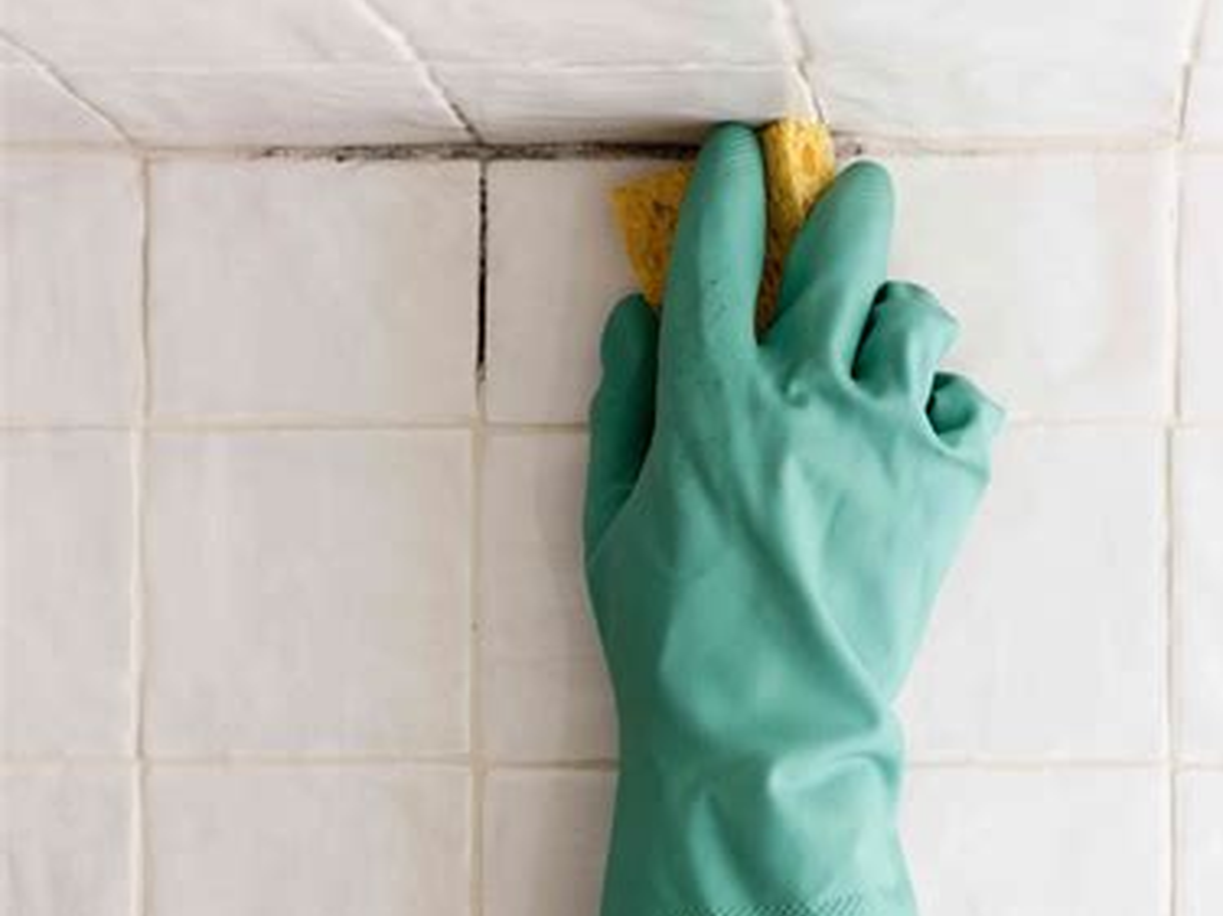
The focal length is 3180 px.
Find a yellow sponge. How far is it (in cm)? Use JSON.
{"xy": [784, 206], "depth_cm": 106.9}
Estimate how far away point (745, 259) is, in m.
1.05
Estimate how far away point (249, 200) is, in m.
1.11
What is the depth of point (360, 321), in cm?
111.0
